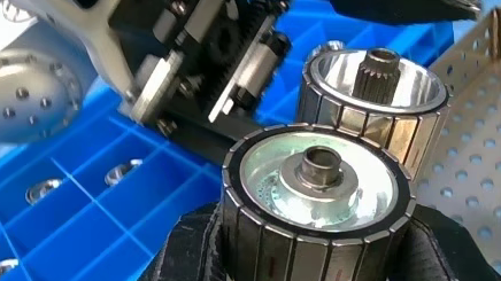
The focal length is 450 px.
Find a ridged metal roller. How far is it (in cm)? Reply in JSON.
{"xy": [318, 202], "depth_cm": 7.8}
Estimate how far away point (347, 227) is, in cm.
7.6
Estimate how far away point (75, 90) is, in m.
0.211
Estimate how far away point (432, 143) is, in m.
0.108
